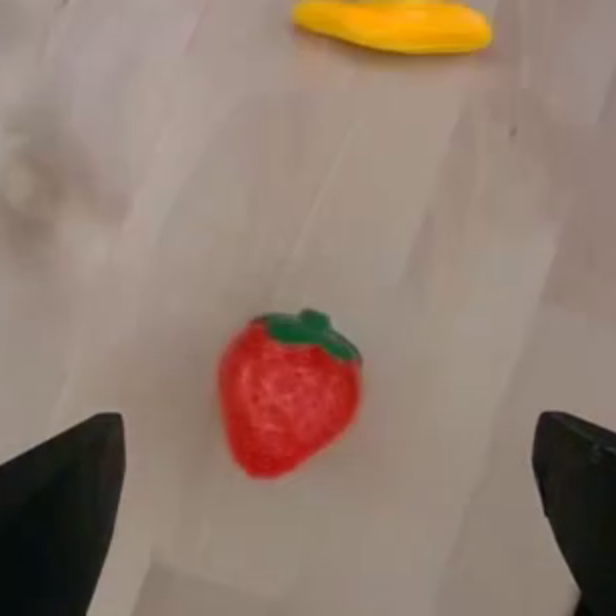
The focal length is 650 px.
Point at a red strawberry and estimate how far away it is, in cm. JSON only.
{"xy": [293, 363], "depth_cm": 17.5}
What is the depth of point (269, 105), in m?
0.207
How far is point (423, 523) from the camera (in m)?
0.207
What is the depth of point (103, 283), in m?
0.205
